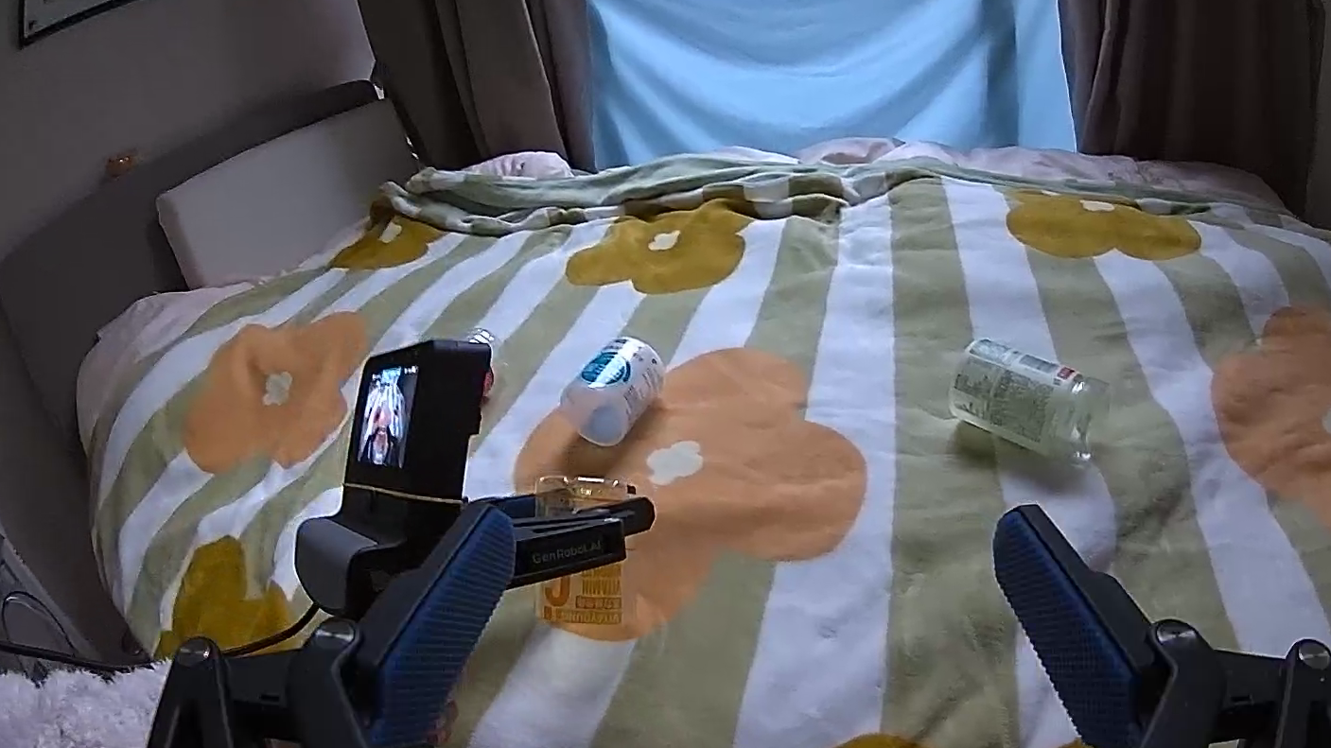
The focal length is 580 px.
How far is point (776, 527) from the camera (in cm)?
35.8
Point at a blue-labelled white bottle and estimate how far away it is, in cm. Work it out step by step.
Location: (619, 380)
Edge pixels: (578, 431), (652, 348)
Size in the image = sqrt((652 - 578)^2 + (431 - 348)^2) = 111 px
Physical size ≈ 9.2 cm
Distance = focal length * physical size / size in the image = 580 * 9.2 / 111 = 48.1 cm
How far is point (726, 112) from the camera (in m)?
1.229
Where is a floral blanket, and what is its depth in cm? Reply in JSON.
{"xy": [819, 722], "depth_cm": 23.6}
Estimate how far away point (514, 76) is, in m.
1.040
